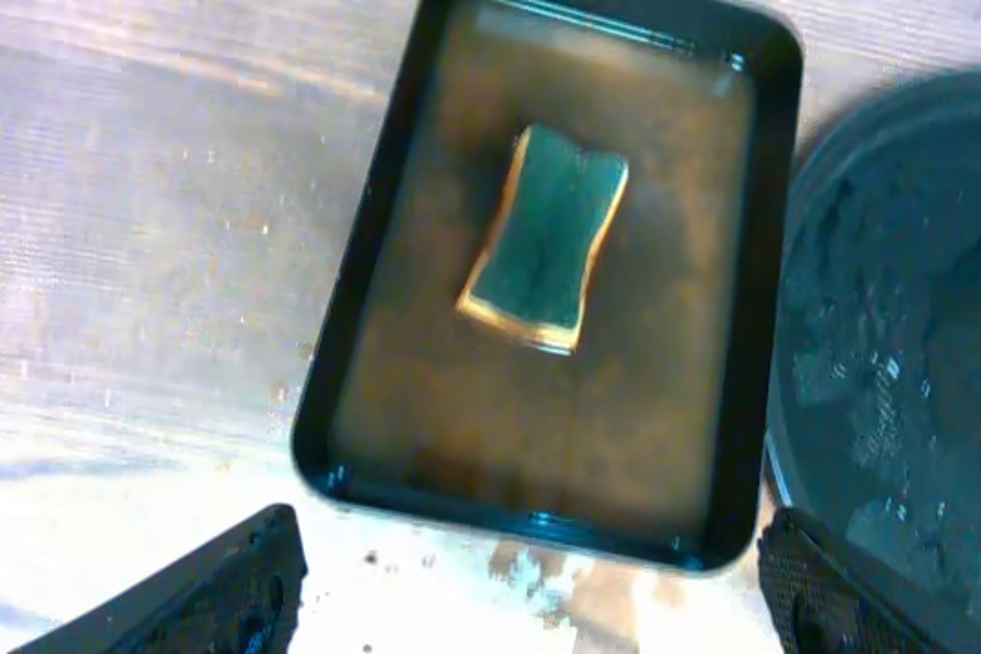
Input: what's the side-to-side gap from the fingers to the dark rectangular tray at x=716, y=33
A: 9.6cm left
B: 9.6cm right
Output: B
Input: camera to the dark rectangular tray distance pls
A: 31.0cm
B: 44.4cm
Output: A
